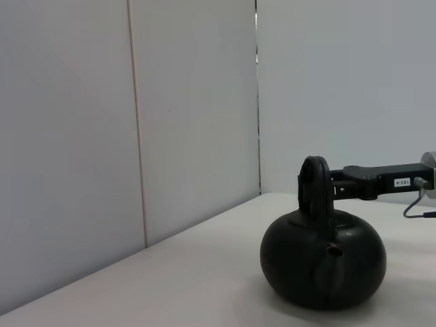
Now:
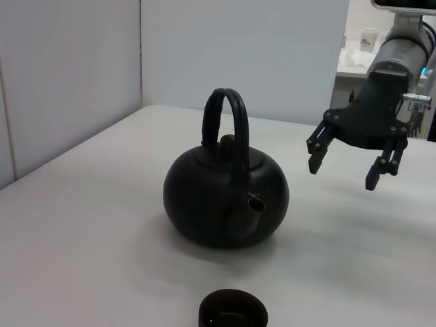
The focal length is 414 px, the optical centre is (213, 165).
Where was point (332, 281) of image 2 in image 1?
out of view
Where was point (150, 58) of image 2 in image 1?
[266, 151]
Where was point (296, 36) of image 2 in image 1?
[408, 119]
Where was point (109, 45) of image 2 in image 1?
[229, 140]
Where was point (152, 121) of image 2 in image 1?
[267, 205]
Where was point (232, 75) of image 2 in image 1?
[345, 161]
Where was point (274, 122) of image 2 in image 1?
[393, 205]
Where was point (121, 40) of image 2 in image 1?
[240, 136]
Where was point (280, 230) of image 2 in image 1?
[383, 298]
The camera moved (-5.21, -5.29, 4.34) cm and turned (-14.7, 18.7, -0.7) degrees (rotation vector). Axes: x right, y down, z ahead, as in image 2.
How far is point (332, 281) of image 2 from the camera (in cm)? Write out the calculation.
Match in image 1: out of view, so can't triangulate
Depth: about 39.5 cm
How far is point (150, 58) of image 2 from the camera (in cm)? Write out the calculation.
Match in image 1: (266, 151)
Lens distortion: small
Without the rotation = (266, 151) rotated by (14.7, -18.7, 0.7) degrees = (129, 39)
Disparity in x = 129 - 150 = -21 px
Pixels from centre = 129 - 213 = -84 px
Depth = (focal length * move right - pixels from centre * move ahead) / disparity = (414 * (-5.21) - (-84) * 4.34) / (-21) = (-2156.94 - (-364.56)) / (-21) = -1792.38 / (-21) = 85.4 cm
